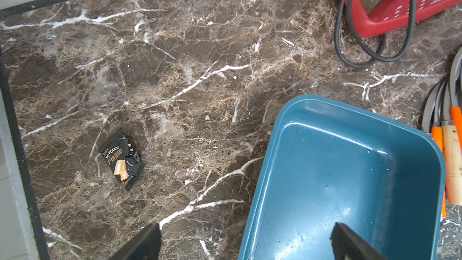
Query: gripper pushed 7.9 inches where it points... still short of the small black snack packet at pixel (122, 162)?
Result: No
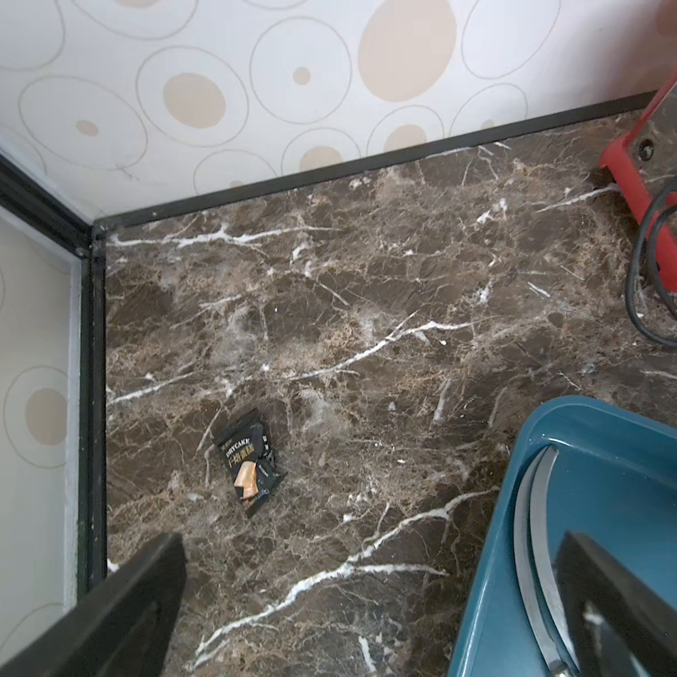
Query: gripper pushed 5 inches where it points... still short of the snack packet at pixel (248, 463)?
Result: Yes
